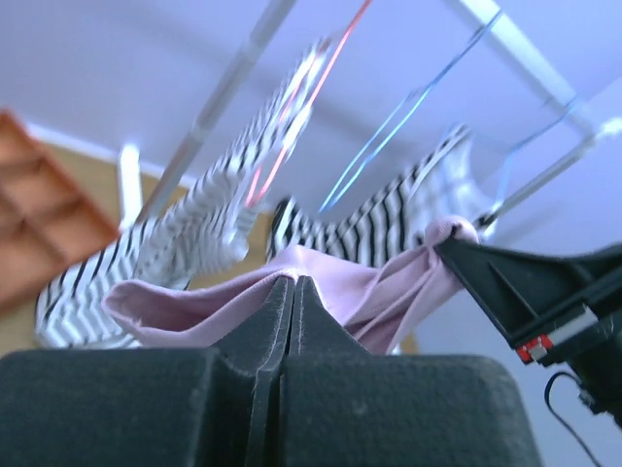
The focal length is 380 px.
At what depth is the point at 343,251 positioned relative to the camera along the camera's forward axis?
0.811m

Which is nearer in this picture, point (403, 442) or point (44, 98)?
point (403, 442)

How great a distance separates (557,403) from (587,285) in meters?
0.618

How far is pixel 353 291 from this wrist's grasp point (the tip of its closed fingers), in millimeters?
100

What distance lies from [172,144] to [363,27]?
0.391 m

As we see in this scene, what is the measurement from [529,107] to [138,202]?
2.568 feet

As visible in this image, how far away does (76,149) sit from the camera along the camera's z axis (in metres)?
0.656

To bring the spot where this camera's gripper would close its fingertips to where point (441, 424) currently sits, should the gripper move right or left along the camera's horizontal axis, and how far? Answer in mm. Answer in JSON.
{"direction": "right", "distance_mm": 16}

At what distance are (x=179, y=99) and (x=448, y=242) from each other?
53.9 centimetres

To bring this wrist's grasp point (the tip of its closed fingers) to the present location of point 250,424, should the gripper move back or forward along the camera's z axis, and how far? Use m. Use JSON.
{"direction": "back", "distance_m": 0.094}

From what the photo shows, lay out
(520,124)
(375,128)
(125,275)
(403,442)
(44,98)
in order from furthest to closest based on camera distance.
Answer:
(520,124) > (375,128) > (44,98) > (125,275) > (403,442)

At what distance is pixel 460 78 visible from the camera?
2.280 ft

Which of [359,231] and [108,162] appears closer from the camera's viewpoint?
[108,162]

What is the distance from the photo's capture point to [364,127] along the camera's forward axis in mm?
751

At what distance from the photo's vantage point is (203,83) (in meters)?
0.622

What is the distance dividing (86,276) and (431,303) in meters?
0.455

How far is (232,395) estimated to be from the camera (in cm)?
4.5

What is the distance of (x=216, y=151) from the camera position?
2.419 ft

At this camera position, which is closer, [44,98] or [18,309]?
[18,309]

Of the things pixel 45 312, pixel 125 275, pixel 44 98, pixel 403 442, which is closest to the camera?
pixel 403 442

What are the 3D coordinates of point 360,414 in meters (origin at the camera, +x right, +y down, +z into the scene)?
(0.004, 0.014, 0.030)

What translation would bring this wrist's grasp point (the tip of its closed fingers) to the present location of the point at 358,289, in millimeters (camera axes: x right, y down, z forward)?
(35, 14, 96)

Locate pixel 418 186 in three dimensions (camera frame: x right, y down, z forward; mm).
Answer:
(204, -101, 739)

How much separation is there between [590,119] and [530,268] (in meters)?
0.457

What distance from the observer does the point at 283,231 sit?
2.773 feet

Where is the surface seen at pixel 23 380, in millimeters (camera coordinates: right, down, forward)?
(-25, 12, 32)

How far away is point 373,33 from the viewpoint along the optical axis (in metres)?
0.607
